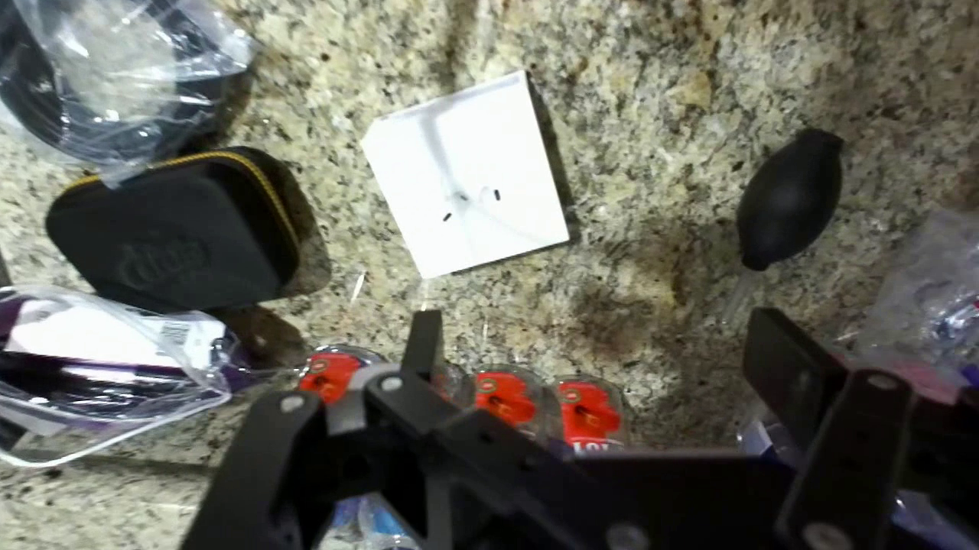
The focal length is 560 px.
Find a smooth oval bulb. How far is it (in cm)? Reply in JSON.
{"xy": [789, 200], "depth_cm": 33.5}
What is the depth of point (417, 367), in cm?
12.7
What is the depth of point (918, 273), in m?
0.38
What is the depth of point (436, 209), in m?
0.34
